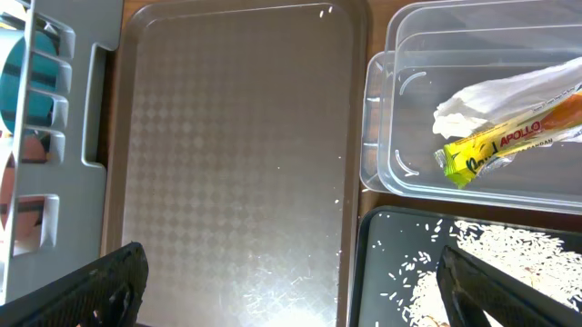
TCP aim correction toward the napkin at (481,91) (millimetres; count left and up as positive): (-168, 21)
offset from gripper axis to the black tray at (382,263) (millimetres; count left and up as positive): (-92, -140)
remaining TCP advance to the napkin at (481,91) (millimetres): 189
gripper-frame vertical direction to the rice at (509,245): down
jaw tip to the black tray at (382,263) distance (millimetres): 225
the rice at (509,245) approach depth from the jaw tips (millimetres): 137
